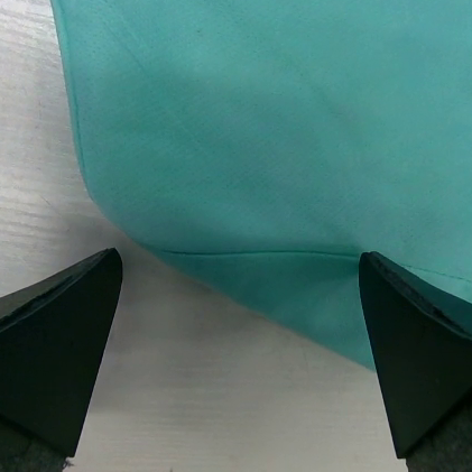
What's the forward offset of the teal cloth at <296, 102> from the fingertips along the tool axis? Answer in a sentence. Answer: The teal cloth at <296, 102> is 4.2 cm ahead.
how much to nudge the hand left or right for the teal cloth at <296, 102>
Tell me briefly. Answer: Just about 1.8 cm to the right.
